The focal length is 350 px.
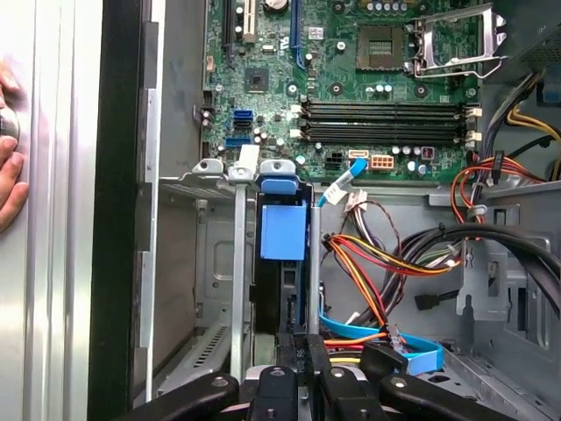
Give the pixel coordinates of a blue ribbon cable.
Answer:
[427, 360]

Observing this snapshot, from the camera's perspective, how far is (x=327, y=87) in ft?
1.02

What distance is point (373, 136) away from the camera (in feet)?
0.99

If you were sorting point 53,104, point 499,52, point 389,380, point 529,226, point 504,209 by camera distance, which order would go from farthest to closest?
point 53,104 → point 504,209 → point 499,52 → point 529,226 → point 389,380

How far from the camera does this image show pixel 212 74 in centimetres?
31.4

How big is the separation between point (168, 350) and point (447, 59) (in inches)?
12.97

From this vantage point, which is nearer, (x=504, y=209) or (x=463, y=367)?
(x=463, y=367)

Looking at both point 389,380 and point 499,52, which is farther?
point 499,52

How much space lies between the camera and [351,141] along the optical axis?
30.2 cm

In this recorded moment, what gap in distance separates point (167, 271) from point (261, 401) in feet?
0.56

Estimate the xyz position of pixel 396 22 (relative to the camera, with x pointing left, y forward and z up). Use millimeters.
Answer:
(-105, 309, 174)

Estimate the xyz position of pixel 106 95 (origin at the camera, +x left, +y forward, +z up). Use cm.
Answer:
(7.9, 15.7, 5.5)

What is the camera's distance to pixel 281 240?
0.554 feet

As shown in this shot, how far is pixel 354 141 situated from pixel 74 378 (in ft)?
1.14

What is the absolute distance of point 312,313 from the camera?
0.583ft

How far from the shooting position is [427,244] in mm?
272

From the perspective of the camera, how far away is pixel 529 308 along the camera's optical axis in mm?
301
